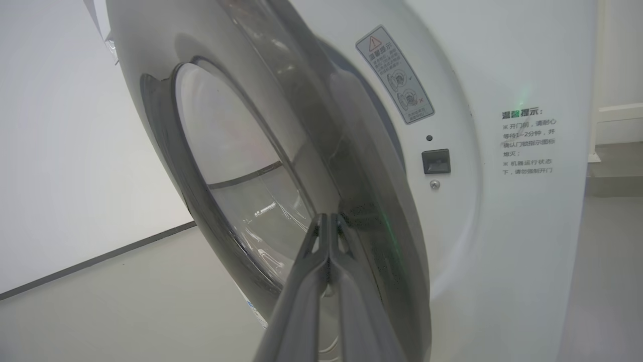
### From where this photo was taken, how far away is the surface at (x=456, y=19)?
15.6 cm

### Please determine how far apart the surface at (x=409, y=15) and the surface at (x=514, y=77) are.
8.6 cm

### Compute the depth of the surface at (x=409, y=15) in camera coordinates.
17.5 cm

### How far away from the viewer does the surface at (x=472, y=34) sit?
15.3 cm

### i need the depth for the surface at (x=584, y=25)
11.6 cm

